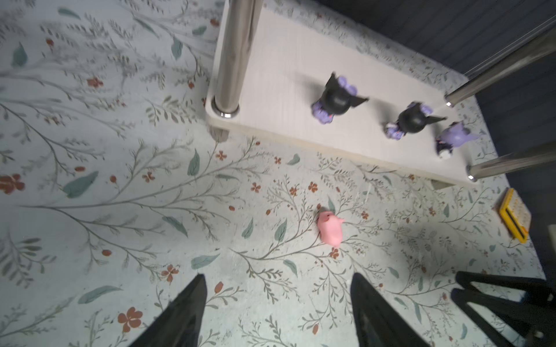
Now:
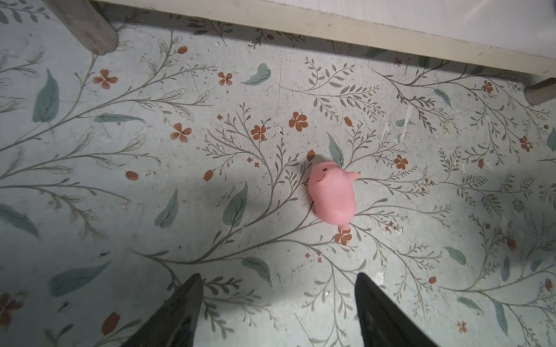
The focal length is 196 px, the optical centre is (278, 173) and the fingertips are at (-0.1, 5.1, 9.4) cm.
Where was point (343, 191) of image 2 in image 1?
[337, 228]
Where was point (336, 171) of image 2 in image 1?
[333, 216]
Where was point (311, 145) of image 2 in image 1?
[319, 200]
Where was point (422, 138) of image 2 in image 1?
[376, 202]
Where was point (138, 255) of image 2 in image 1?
[233, 251]
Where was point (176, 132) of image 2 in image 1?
[253, 187]
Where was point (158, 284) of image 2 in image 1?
[242, 268]
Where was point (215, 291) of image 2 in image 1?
[269, 276]
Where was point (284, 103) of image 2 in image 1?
[306, 176]
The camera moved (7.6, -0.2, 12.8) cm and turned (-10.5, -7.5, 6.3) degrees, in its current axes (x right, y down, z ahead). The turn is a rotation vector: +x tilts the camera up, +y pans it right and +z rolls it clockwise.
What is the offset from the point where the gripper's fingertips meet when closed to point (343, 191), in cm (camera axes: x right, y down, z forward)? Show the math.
Match in image 1: (337, 228)
Lens distortion: small
With the camera's turn undone = (337, 228) rotated by (10.5, 7.5, -6.3) degrees = (368, 184)
Disparity in x = 368 - 343 = 25 px
Pixels from centre = 368 - 278 = 90 px
Depth = (focal length * move right - pixels from centre * move ahead) / disparity = (196 * 7.6 - 90 * 12.8) / 25 = (1489.6 - 1152) / 25 = 337.6 / 25 = 13.5 cm
Right of the camera = (x - centre x) * depth / focal length = (343 - 278) * 13.5 / 196 = 4.5 cm
Down from the camera = (y - centre y) * depth / focal length = (191 - 173) * 13.5 / 196 = 1.2 cm
Offset = (right, down, depth) - fingertips = (4.5, 1.2, 13.5) - (-0.1, 5.1, 9.4) = (4.6, -3.9, 4.1) cm
Between the fingers? no
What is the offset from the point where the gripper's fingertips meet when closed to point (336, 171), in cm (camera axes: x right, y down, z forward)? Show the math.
Match in image 1: (333, 216)
Lens distortion: small
With the camera's turn undone = (333, 216) rotated by (10.5, 7.5, -6.3) degrees = (363, 173)
Disparity in x = 363 - 336 = 27 px
Pixels from centre = 363 - 278 = 85 px
Depth = (focal length * move right - pixels from centre * move ahead) / disparity = (196 * 7.6 - 85 * 12.8) / 27 = (1489.6 - 1088) / 27 = 401.6 / 27 = 14.9 cm
Right of the camera = (x - centre x) * depth / focal length = (336 - 278) * 14.9 / 196 = 4.4 cm
Down from the camera = (y - centre y) * depth / focal length = (171 - 173) * 14.9 / 196 = -0.2 cm
Offset = (right, down, depth) - fingertips = (4.4, -0.2, 14.9) - (-0.1, 5.1, 9.4) = (4.5, -5.3, 5.5) cm
Between the fingers? no
